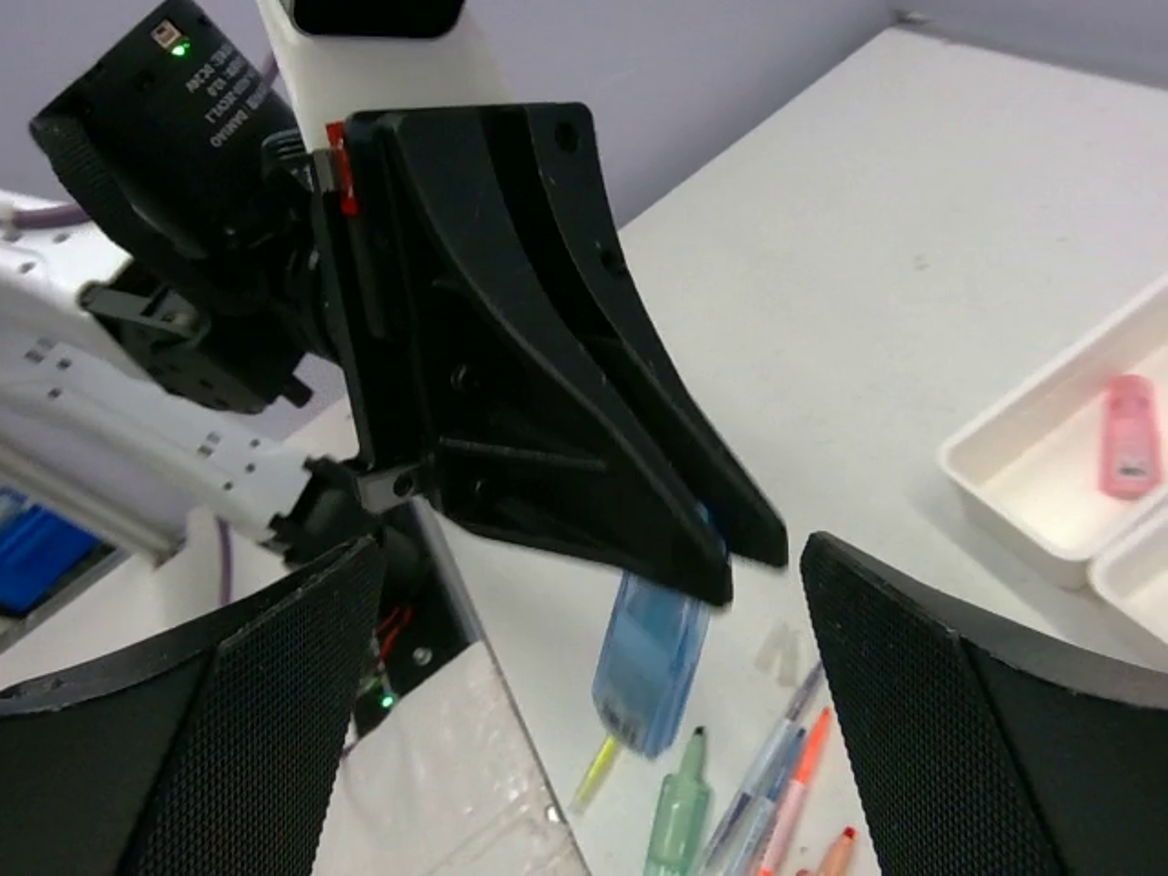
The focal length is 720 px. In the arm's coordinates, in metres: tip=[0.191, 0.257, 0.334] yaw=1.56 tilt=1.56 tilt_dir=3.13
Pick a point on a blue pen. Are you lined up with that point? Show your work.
Blue pen: pixel (763, 820)
Where the gripper would land if it went straight down: (616, 563)
Offset right in the image: about -0.049 m (measured in the arm's xy plane; from this camera angle, the point appears right of the landing spot)
Offset up in the image: about 0.009 m (measured in the arm's xy plane; from this camera angle, the point appears below the landing spot)
Image right, in the arm's axes = (cos(yaw), sin(yaw)) = (cos(1.56), sin(1.56)) = (0.011, 1.000)
Image up, in the arm's axes = (-sin(yaw), cos(yaw)) = (-1.000, 0.011)
Move = offset right * image right + offset up * image up = -0.049 * (0.011, 1.000) + 0.009 * (-1.000, 0.011) = (-0.010, -0.049) m
New position = tip + move = (0.191, 0.257) + (-0.010, -0.049) = (0.181, 0.208) m
Distance to move = sqrt((-0.010)^2 + (-0.049)^2) = 0.050 m
Lined up (within 0.02 m)? 0.050 >= 0.02, so no
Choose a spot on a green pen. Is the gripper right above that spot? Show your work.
Green pen: pixel (676, 840)
Where the gripper would land if it went straight down: (616, 563)
Offset right in the image: about -0.099 m (measured in the arm's xy plane; from this camera angle, the point appears right of the landing spot)
Offset up in the image: about 0.002 m
Image right, in the arm's axes = (cos(yaw), sin(yaw)) = (cos(1.56), sin(1.56)) = (0.011, 1.000)
Image up, in the arm's axes = (-sin(yaw), cos(yaw)) = (-1.000, 0.011)
Move = offset right * image right + offset up * image up = -0.099 * (0.011, 1.000) + 0.002 * (-1.000, 0.011) = (-0.003, -0.099) m
New position = tip + move = (0.191, 0.257) + (-0.003, -0.099) = (0.188, 0.158) m
Distance to move = sqrt((-0.003)^2 + (-0.099)^2) = 0.099 m
Lined up (within 0.02 m)? 0.099 >= 0.02, so no
